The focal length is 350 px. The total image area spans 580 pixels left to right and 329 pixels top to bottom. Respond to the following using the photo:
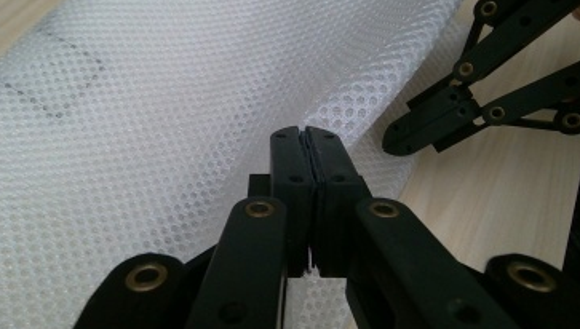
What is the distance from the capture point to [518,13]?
122mm

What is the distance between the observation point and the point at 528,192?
0.183 meters

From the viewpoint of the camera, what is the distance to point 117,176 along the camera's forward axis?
148 mm

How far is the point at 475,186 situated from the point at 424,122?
0.054m

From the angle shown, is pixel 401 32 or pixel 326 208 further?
pixel 401 32

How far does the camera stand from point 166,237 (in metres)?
0.136

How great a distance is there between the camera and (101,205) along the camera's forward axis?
0.469 feet

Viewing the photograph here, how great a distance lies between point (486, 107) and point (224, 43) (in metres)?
0.125

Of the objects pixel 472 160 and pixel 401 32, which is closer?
pixel 401 32

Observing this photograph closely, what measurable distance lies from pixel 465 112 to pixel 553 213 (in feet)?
0.287

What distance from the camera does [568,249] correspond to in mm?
207

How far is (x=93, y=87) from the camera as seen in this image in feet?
0.512

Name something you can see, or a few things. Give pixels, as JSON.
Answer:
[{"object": "mesh cloth", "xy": [138, 109]}]

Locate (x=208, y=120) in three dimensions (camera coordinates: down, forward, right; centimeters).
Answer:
(-2.1, 16.3, -3.9)

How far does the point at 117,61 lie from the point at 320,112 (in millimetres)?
113

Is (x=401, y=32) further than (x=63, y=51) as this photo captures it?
No

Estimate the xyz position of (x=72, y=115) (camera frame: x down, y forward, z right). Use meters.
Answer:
(-0.022, 0.151, -0.097)

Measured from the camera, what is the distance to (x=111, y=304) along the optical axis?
54 millimetres
